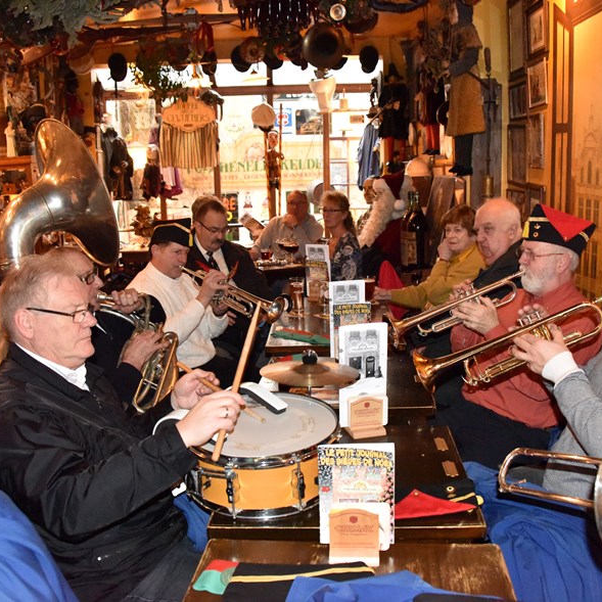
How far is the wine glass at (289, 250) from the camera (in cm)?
746.5
